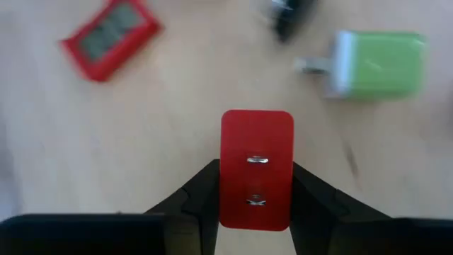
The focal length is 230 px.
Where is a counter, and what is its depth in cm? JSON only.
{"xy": [141, 142], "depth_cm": 16.3}
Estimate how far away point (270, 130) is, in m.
0.084
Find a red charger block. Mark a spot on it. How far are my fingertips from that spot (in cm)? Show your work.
Where the fingertips would meet: pixel (249, 170), depth ≈ 11.0 cm
Red charger block: pixel (256, 168), depth ≈ 8.4 cm
Forward = object depth - fingertip depth = 8.4 - 11.0 = -2.6 cm
Right of the fingertips ≈ 0.0 cm
Down from the fingertips ≈ -0.5 cm
Distance = √(forward² + right² + down²) = √((-2.6)² + 0.0² + (-0.5)²) = 2.6 cm
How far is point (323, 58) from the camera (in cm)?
14.5
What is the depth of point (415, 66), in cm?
10.6
